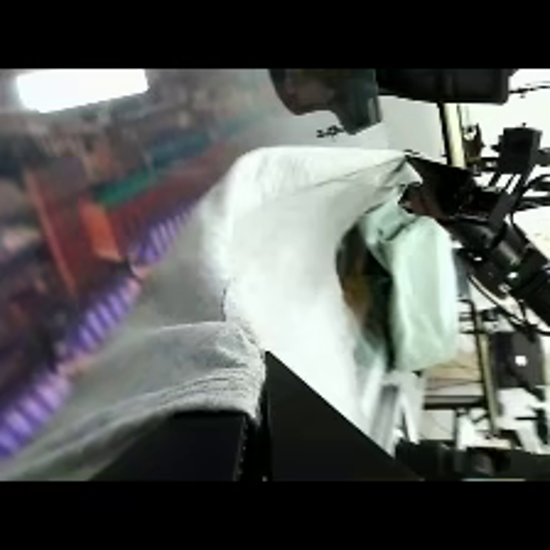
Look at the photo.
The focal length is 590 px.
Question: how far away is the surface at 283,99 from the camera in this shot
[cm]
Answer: Around 64.5 cm

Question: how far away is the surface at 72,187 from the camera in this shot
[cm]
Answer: Around 32.3 cm

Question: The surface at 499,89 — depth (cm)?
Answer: Around 174.1 cm

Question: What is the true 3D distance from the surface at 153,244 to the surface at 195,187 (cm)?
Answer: Around 7.8 cm

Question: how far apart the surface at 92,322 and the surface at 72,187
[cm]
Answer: Around 7.5 cm

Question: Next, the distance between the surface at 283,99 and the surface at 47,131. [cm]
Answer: Around 38.3 cm

